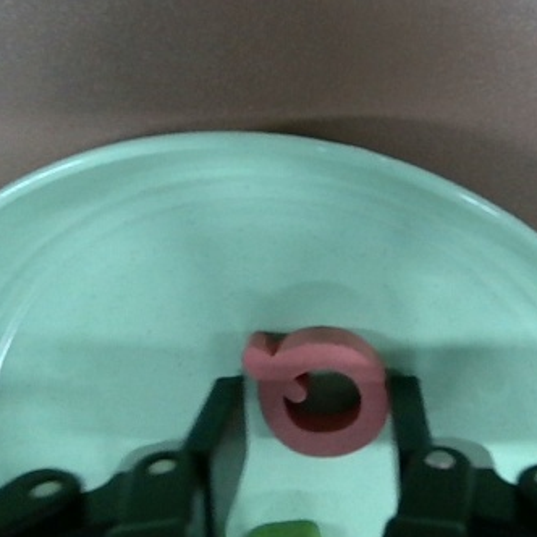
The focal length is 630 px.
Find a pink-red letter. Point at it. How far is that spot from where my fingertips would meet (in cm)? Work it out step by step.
Where the fingertips would meet: pixel (315, 410), depth ≈ 16.4 cm
Pink-red letter: pixel (356, 426), depth ≈ 15.1 cm
Ahead = object depth - fingertip depth = 15.1 - 16.4 = -1.3 cm
Right of the fingertips ≈ 1.1 cm
Down from the fingertips ≈ -0.1 cm
Distance = √(ahead² + right² + down²) = √((-1.3)² + 1.1² + (-0.1)²) = 1.7 cm
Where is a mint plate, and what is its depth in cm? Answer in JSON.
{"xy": [78, 277], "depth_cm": 15.1}
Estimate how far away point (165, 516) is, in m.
0.097
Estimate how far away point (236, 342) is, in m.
0.155
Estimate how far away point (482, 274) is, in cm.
14.2
